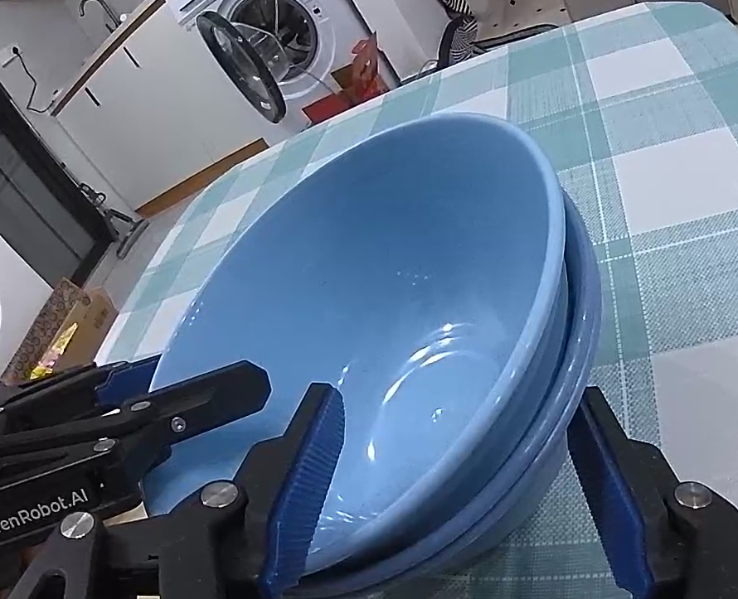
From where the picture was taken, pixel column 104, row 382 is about 19.8 cm away.
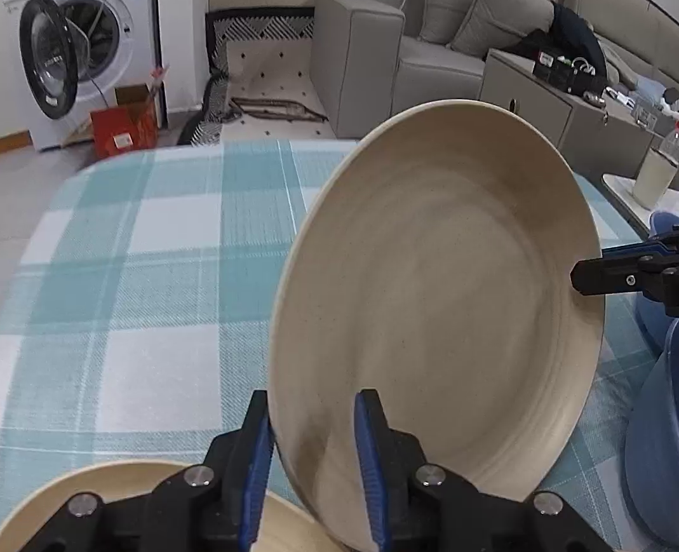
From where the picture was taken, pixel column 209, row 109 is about 149.2 cm away.
